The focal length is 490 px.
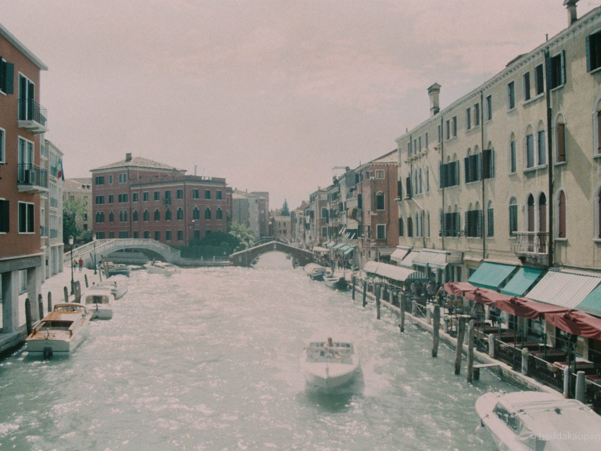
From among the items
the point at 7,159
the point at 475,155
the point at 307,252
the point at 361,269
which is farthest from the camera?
the point at 307,252

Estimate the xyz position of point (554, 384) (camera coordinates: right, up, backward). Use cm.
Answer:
(727, -455, -1403)

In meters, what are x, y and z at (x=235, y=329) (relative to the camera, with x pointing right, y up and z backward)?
(-3.58, -5.77, -27.35)

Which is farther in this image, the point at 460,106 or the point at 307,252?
the point at 307,252

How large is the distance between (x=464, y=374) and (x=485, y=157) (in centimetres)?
1131

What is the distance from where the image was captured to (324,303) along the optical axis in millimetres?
36672

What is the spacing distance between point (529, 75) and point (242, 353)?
17144 millimetres

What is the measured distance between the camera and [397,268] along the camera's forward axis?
1251 inches

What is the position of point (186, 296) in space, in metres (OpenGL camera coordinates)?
(-9.37, -5.84, -40.59)

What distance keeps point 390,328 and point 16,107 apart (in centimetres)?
2100

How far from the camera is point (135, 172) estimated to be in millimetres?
77996

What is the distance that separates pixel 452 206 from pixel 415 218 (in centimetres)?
628

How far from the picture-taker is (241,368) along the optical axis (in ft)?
65.4

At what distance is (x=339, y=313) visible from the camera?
3254 centimetres

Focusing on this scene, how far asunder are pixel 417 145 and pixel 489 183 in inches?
434

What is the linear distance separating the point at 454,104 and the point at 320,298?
18.5m

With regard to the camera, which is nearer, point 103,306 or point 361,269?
point 103,306

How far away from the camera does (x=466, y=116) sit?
26854 mm

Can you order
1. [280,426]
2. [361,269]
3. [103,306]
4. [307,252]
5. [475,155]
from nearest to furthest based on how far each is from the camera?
[280,426] < [475,155] < [103,306] < [361,269] < [307,252]

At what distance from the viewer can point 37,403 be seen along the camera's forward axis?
1588 cm

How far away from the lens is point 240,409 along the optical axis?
15.4 m

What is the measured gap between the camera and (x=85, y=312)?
2490cm
